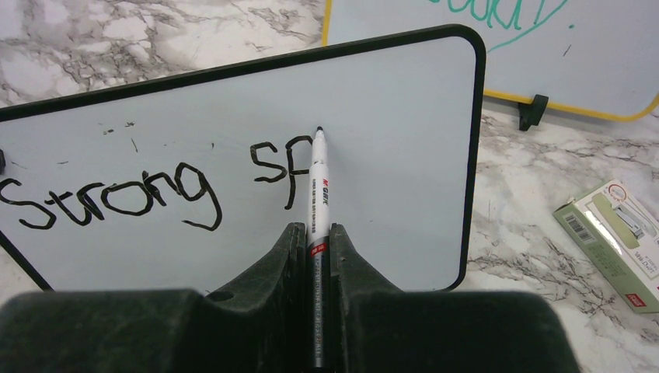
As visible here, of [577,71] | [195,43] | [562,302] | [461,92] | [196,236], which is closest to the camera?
[461,92]

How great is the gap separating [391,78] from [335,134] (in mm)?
44

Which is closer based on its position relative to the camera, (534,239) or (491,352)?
(491,352)

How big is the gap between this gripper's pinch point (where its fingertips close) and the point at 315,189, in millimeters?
20

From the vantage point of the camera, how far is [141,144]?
186 millimetres

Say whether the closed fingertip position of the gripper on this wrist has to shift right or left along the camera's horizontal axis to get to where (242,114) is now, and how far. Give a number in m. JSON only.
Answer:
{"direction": "left", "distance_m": 0.043}

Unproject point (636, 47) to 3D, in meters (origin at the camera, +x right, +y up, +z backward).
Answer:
(0.287, 0.134, -0.315)

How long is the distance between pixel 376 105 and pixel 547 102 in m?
0.252

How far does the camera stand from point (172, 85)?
17.3 cm

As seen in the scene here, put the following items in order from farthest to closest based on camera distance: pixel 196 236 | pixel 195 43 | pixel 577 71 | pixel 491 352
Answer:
pixel 195 43, pixel 577 71, pixel 196 236, pixel 491 352

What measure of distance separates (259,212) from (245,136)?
0.053m

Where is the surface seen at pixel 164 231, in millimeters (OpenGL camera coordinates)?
(-107, -27, -216)

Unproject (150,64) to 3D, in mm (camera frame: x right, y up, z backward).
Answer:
(-220, 151, -405)

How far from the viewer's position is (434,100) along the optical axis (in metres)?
0.195

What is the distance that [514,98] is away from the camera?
1.170 ft

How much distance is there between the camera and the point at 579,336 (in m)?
0.299

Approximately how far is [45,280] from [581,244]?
1.452 feet

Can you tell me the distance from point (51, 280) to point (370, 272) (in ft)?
0.786

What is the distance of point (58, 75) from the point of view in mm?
401

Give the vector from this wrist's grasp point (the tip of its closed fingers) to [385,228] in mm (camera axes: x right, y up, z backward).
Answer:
(44, -9, -93)

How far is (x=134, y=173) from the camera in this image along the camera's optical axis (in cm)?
19.4

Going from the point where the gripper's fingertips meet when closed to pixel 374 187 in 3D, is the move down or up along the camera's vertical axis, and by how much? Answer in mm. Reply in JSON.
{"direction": "up", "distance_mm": 20}

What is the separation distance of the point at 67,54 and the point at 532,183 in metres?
0.563

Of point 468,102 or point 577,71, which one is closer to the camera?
point 468,102

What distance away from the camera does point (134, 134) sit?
0.183 meters

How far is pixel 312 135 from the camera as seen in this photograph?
19.7cm
